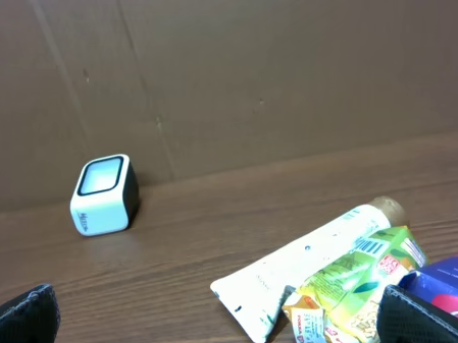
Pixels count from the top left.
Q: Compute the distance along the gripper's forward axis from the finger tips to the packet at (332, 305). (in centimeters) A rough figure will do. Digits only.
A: 12
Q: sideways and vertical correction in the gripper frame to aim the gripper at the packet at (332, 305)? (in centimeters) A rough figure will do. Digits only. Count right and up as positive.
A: (9, -12)
